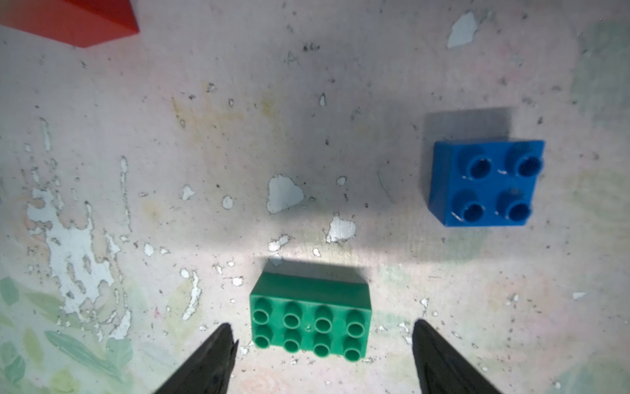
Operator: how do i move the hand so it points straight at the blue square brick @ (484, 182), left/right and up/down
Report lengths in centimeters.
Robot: 6.6 cm right and 5.5 cm up to line up with the blue square brick @ (484, 182).
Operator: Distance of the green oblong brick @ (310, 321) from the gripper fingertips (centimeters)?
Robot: About 2.6 cm from the green oblong brick @ (310, 321).
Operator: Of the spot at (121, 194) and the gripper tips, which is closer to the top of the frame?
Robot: The spot at (121, 194) is nearer the top of the frame than the gripper tips.
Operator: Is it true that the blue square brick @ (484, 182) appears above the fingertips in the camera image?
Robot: Yes.
